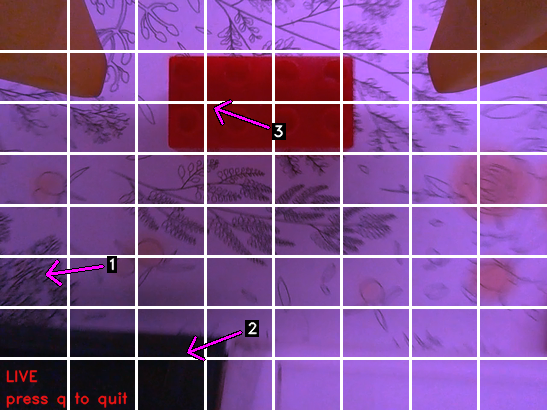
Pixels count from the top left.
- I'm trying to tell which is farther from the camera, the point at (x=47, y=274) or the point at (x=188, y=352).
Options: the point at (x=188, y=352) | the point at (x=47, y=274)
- the point at (x=47, y=274)
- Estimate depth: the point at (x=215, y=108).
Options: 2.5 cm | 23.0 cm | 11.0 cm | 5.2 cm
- 11.0 cm
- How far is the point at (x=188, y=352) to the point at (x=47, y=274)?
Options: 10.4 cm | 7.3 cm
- 7.3 cm
